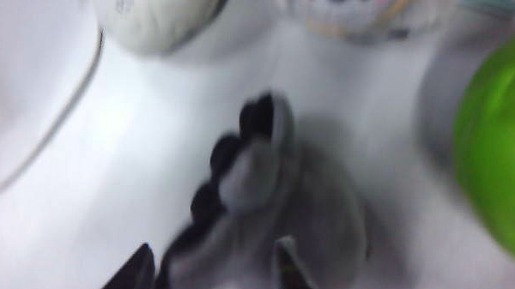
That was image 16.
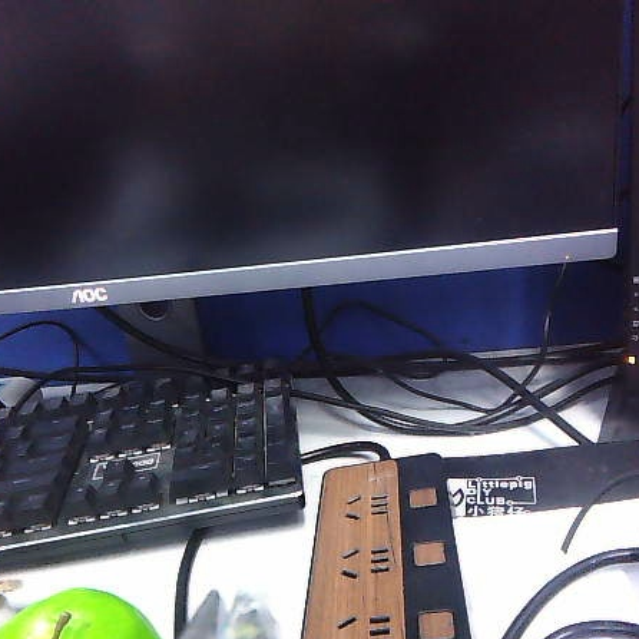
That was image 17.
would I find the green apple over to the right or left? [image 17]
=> left
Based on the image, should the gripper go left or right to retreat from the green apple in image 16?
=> left
